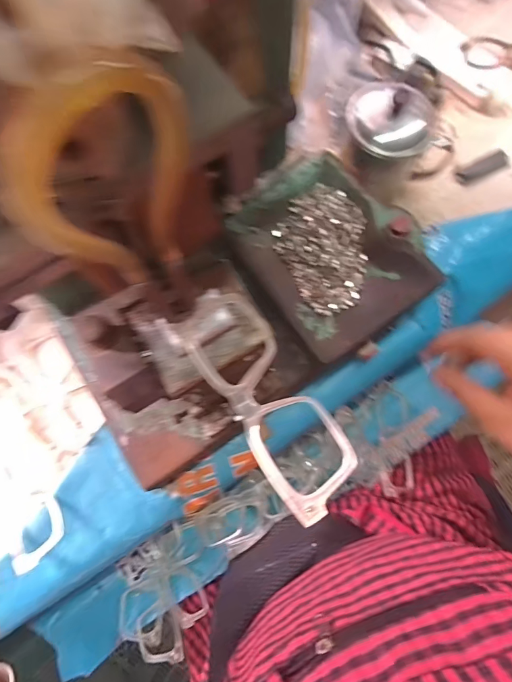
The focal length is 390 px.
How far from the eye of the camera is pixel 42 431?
0.415 meters

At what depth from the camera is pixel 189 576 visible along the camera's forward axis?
452mm

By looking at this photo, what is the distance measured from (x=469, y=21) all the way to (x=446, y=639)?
2.609ft

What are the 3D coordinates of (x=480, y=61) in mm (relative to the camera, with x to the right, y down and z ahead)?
(308, -383, 530)

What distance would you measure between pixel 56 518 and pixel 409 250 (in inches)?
16.76

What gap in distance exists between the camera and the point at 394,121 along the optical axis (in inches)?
15.86

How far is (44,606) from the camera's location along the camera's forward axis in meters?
0.373

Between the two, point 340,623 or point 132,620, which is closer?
point 340,623

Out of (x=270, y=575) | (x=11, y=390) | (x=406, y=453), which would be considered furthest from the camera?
(x=406, y=453)

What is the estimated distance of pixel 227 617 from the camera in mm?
388

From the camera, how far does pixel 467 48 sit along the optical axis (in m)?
0.548

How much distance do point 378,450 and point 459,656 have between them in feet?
0.954

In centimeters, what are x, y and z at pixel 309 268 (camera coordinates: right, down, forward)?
(5.4, -7.3, 38.6)

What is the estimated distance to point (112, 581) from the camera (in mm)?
460

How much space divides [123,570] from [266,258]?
1.332ft

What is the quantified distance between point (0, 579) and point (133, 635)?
172mm

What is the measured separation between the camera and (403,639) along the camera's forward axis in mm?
223

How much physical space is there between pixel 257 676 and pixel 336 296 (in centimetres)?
29.8

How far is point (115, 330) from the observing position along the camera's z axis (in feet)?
0.803

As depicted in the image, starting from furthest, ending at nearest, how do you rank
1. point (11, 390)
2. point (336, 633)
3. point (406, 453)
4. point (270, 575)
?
point (406, 453) → point (11, 390) → point (270, 575) → point (336, 633)

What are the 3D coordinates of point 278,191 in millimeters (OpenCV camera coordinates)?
(24, -157, 405)

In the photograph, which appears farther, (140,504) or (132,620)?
(132,620)

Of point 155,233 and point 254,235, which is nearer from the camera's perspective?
point 155,233
